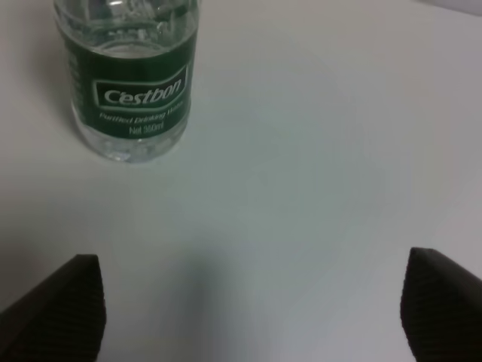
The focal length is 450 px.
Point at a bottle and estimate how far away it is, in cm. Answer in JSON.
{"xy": [131, 48], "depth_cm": 17.8}
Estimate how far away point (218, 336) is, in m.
0.203
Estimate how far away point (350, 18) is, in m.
0.350
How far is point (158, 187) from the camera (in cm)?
24.1
